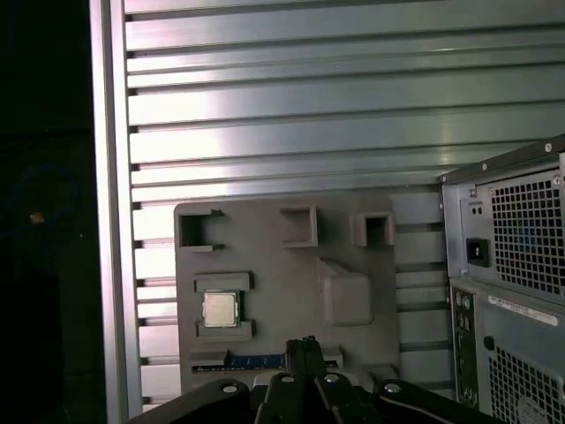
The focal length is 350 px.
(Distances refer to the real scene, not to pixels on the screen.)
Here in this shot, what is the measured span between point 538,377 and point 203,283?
27.2cm

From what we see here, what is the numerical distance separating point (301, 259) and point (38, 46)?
4.706 ft

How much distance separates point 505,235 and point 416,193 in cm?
10.1

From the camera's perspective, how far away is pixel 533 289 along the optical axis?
0.789ft

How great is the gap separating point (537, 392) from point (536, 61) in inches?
12.61

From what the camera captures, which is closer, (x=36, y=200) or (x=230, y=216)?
(x=230, y=216)

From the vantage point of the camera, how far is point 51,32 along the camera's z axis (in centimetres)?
125.0

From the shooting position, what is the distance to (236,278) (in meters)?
0.339

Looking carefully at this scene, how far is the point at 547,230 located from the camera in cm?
22.4

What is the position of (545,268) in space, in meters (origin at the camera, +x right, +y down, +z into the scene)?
(0.174, 0.035, 0.229)

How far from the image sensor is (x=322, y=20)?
1.189ft

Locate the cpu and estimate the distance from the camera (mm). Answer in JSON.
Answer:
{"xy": [219, 308], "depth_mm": 335}

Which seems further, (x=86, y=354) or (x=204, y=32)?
(x=86, y=354)

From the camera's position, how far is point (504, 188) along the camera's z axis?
268mm

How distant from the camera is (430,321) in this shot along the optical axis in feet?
1.149

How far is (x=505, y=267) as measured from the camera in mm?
272

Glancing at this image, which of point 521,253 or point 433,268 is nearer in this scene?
point 521,253

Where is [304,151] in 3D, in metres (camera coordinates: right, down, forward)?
(0.022, -0.066, 0.358)
